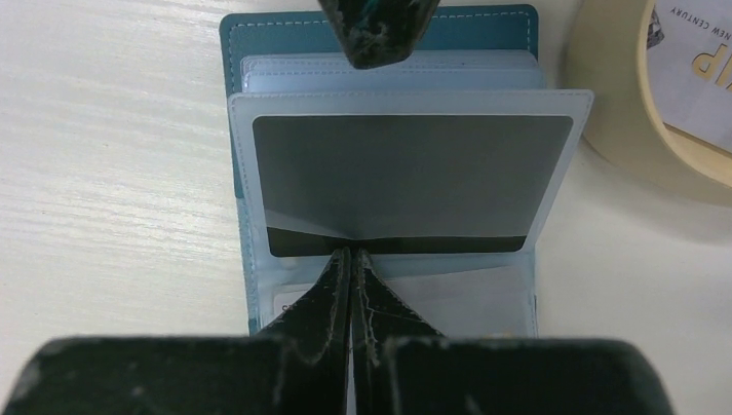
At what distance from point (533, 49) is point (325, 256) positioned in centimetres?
9.7

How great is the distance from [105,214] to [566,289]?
0.543 ft

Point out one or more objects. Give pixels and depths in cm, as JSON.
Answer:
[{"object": "dark grey credit card", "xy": [410, 170], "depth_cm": 12.8}]

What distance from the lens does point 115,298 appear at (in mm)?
149

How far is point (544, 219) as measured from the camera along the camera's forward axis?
14.4 cm

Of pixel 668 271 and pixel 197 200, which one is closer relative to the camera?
pixel 197 200

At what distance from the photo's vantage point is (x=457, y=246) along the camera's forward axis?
0.149 meters

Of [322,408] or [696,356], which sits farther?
[696,356]

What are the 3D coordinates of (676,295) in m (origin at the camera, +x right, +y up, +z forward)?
(0.120, -0.034, 0.173)

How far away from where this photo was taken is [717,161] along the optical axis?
0.532 ft

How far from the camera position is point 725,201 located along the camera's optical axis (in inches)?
5.53

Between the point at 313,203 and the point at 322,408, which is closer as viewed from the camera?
the point at 322,408

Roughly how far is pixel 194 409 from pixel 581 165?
0.532ft

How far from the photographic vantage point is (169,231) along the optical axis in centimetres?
14.8

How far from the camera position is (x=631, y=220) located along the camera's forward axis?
167mm

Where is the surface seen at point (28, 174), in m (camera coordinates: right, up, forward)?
(-0.110, 0.011, 0.141)

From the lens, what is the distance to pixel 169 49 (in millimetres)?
141

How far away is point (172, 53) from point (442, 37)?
0.088m
